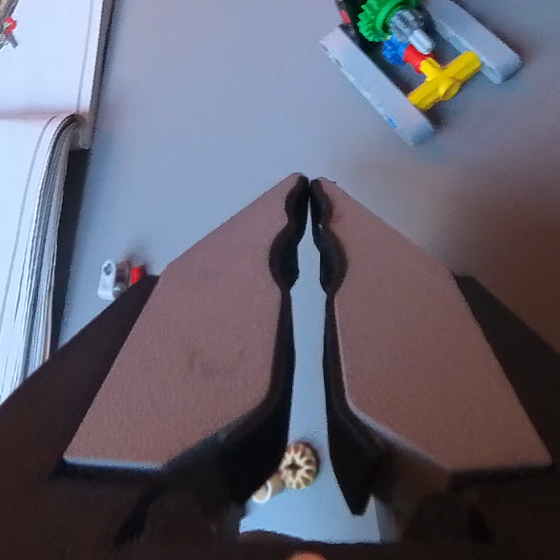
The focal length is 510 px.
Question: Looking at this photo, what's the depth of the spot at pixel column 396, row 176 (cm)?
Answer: The camera is 16.2 cm from the spot at pixel column 396, row 176.

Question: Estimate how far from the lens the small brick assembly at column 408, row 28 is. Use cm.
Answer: It's about 14.4 cm away.

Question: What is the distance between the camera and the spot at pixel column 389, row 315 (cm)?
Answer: It's roughly 8.7 cm from the lens.

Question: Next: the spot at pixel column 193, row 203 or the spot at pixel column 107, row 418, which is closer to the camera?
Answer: The spot at pixel column 107, row 418 is closer.

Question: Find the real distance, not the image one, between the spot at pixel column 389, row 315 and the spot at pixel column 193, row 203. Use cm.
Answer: ~13.1 cm

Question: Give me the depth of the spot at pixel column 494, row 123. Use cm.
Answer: I'd say 14.9 cm.

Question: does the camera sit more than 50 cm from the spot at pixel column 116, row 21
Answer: no

